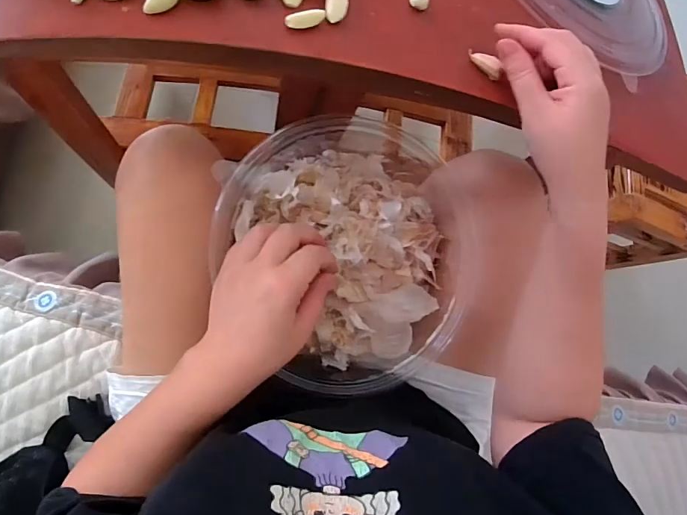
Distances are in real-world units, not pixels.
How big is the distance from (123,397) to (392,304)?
28.7 cm

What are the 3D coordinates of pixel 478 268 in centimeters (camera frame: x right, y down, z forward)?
(13.1, 0.9, 43.2)

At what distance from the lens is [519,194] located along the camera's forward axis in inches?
16.69

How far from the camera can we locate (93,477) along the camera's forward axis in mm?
289

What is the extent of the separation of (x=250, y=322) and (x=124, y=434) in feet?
0.460

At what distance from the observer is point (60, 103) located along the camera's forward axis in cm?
43.8

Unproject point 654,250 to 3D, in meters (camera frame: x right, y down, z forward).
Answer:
(0.734, -0.027, 0.894)

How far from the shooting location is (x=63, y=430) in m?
0.417

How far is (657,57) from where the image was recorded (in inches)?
13.41

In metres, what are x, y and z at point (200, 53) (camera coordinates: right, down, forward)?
(-0.110, -0.164, 0.326)

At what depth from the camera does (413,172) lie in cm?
45.8

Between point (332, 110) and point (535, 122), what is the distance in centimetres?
19.5

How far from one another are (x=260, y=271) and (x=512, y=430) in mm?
242

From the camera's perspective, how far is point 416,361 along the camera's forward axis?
0.423m

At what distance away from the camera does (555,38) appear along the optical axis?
0.257 meters

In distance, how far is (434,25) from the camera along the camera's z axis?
0.294 meters
